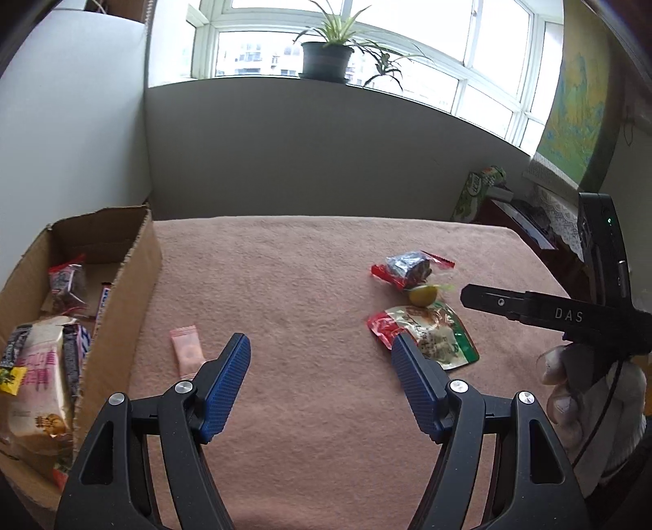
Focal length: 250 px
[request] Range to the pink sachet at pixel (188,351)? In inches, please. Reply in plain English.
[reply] Looking through the camera, the pink sachet at pixel (188,351) is about 6.2 in away.
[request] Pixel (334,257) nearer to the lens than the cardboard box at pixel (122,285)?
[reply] no
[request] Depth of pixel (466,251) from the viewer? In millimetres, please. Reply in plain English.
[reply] Pixel (466,251) has a depth from the camera of 325 mm.
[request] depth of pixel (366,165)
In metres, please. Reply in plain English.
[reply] Along the camera's viewing axis, pixel (366,165) is 0.719 m out.
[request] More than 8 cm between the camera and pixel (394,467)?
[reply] yes
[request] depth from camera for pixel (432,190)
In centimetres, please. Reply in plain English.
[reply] Along the camera's viewing axis, pixel (432,190) is 82.8 cm out.
